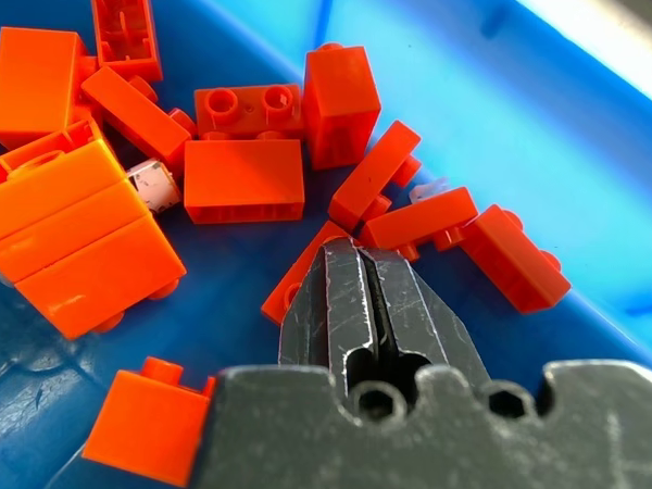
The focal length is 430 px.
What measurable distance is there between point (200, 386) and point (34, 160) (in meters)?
0.068

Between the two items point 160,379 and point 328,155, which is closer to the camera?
point 160,379

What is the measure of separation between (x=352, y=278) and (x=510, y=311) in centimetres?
6.9

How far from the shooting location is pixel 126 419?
0.312ft

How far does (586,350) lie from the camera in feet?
0.391

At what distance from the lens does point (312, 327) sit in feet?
0.235

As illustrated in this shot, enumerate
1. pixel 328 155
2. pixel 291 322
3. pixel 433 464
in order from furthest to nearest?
pixel 328 155, pixel 291 322, pixel 433 464

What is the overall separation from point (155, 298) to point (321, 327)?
0.215ft

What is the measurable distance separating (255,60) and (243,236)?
0.192 feet

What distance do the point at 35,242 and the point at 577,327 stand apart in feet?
0.465

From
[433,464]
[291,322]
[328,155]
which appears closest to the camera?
[433,464]

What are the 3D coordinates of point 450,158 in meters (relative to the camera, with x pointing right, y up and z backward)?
(0.040, 0.028, -0.137)

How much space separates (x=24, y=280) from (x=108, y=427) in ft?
0.124

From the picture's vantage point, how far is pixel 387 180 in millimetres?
120

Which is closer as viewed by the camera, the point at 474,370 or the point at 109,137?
the point at 474,370

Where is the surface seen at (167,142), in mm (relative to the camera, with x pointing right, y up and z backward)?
(-43, 28, -116)

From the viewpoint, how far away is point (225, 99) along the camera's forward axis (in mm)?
123

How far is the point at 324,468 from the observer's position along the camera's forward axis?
0.141 ft

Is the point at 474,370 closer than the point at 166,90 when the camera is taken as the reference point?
Yes

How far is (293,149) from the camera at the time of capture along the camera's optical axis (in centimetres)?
11.9

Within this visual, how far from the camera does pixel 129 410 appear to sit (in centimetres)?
9.6

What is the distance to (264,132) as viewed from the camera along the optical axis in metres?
0.123

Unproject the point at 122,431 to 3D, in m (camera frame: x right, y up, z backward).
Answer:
(-0.046, -0.042, -0.094)
